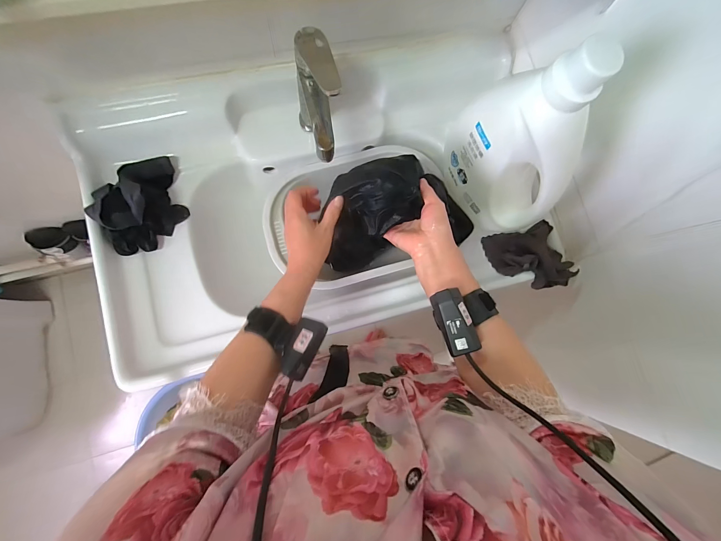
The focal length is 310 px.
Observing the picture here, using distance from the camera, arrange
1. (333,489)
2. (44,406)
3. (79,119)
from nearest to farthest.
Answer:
(333,489) → (79,119) → (44,406)

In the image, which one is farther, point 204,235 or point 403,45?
point 403,45

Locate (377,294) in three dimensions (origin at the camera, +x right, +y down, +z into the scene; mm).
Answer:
(33, 46, 585)

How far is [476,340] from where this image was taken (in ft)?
1.063

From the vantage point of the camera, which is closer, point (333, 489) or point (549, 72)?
point (333, 489)

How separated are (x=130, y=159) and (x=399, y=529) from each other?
25.93 inches

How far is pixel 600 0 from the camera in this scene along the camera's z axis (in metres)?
0.420

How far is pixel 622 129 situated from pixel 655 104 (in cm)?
4.6

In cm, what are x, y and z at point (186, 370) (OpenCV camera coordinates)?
(-28.6, 16.4, 50.3)

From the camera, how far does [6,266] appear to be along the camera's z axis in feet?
3.401

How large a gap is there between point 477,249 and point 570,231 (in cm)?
16.4

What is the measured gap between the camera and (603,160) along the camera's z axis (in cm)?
49.2

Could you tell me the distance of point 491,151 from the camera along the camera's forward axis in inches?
17.83

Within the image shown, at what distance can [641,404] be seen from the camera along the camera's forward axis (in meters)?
0.531

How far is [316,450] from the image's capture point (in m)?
0.210

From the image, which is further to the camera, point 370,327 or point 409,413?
point 370,327

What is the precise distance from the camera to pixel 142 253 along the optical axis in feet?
1.743

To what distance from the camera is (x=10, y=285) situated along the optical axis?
108.2 cm

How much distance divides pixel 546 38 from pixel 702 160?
0.306 metres

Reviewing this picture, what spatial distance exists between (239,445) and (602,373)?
661mm

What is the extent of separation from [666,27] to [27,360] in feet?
6.326

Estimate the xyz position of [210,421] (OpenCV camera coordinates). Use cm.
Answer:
(-14.1, 14.2, 28.9)

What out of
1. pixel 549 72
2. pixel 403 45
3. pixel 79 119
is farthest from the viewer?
pixel 403 45
